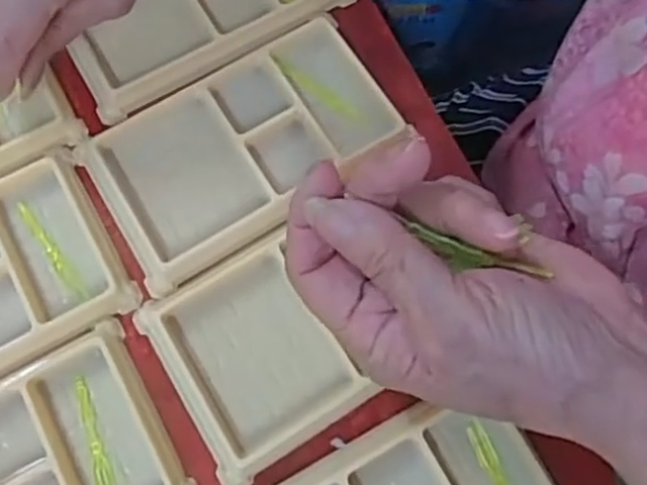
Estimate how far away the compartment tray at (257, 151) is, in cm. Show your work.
Edge pixels: (117, 222), (365, 68)
Physical size: about 13.3 cm
Size in pixels = sqrt((365 - 117)^2 + (222 - 68)^2) = 292 px
Focal length: about 700 px
Depth = focal length * physical size / size in pixels = 700 * 13.3 / 292 = 31.9 cm
